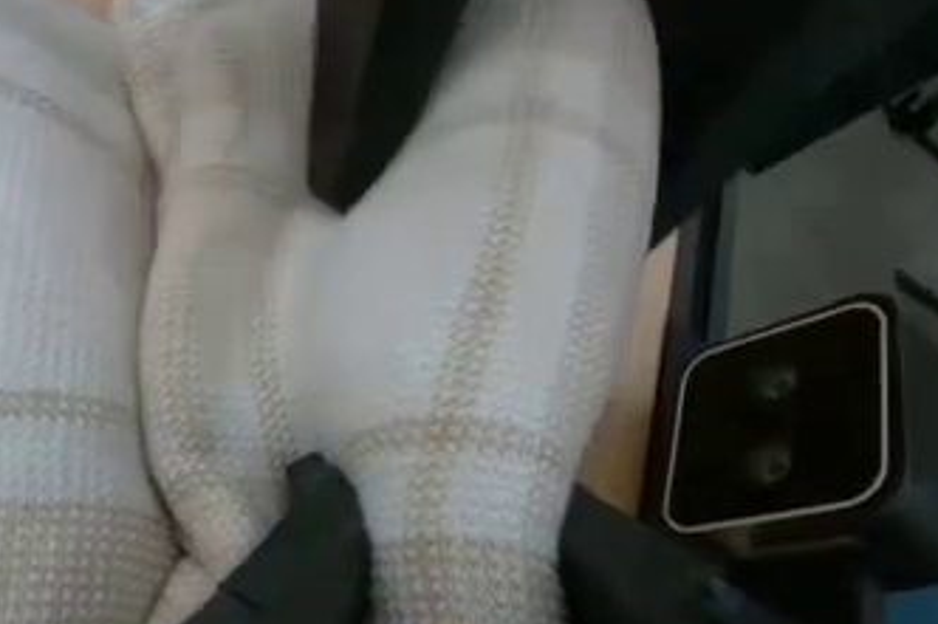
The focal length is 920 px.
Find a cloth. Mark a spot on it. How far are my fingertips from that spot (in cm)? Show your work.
Where the fingertips would meet: pixel (431, 522), depth ≈ 11.0 cm
Cloth: pixel (391, 337), depth ≈ 9.8 cm
Ahead = object depth − fingertip depth = 9.8 − 11.0 = -1.2 cm
Right of the fingertips ≈ -0.5 cm
Down from the fingertips ≈ -2.2 cm
Total distance = √(ahead² + right² + down²) = √((-1.2)² + (-0.5)² + (-2.2)²) = 2.6 cm
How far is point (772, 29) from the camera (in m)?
0.117
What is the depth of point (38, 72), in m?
0.134
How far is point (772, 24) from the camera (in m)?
0.116
